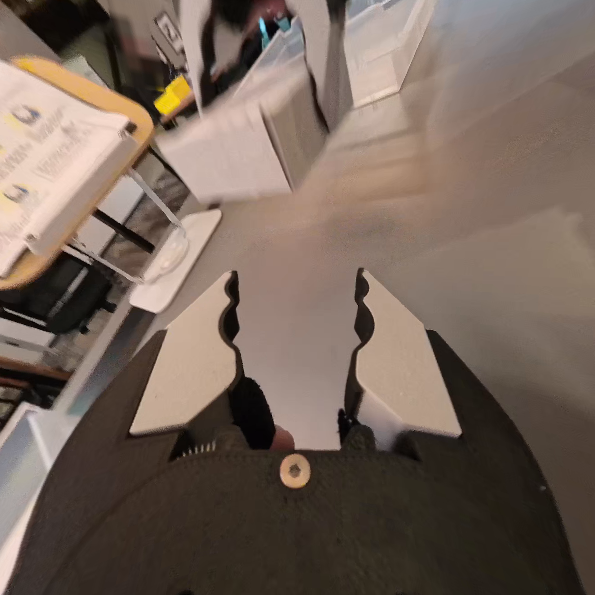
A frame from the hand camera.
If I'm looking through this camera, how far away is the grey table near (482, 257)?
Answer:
19.2 cm
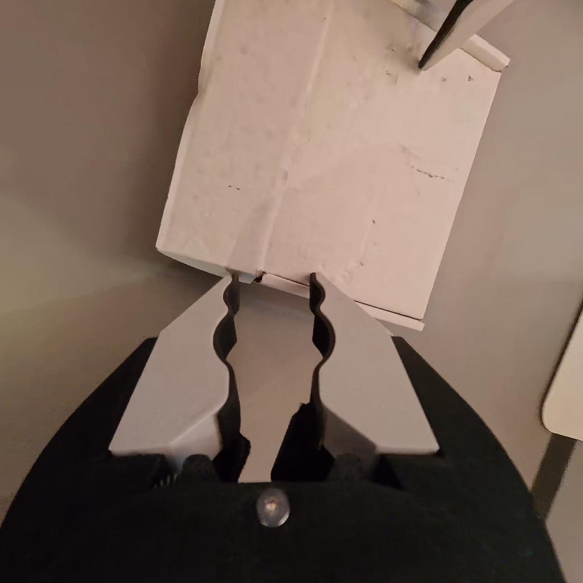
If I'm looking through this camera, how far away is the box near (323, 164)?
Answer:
15.0 cm
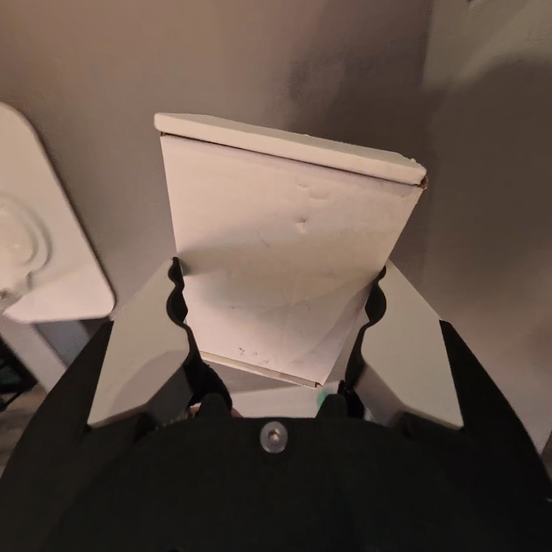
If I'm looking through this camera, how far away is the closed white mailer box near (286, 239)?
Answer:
10.9 cm
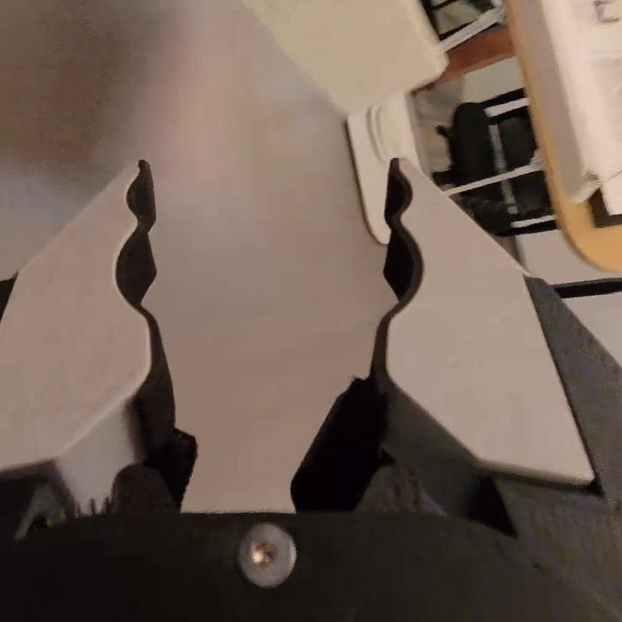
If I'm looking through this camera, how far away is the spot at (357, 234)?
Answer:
44.0 cm
